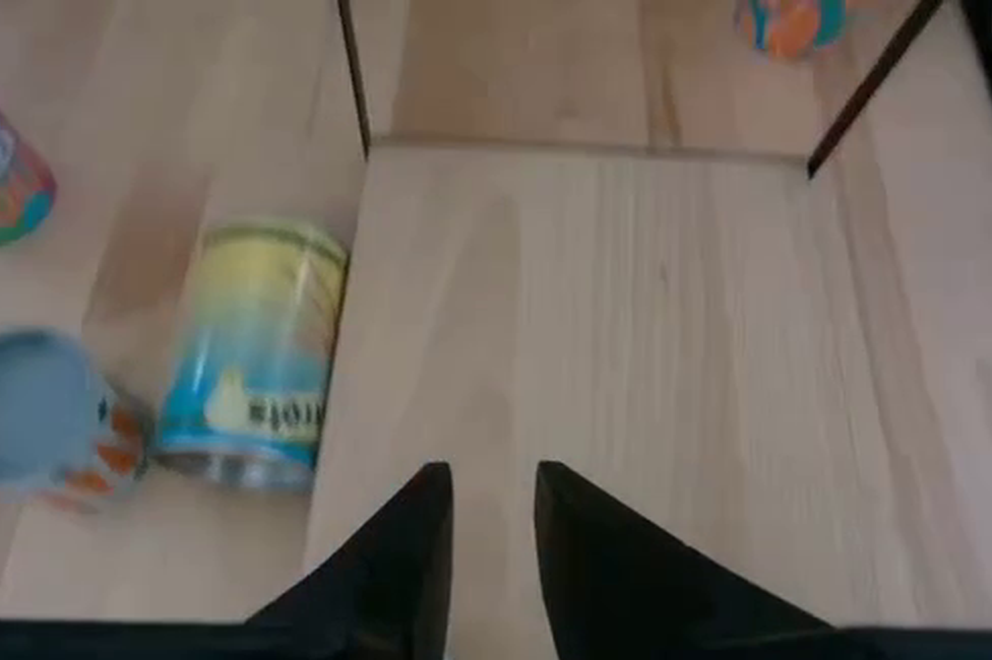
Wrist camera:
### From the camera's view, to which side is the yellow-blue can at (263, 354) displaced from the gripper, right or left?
left

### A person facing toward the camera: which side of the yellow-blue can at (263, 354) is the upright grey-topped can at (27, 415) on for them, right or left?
right

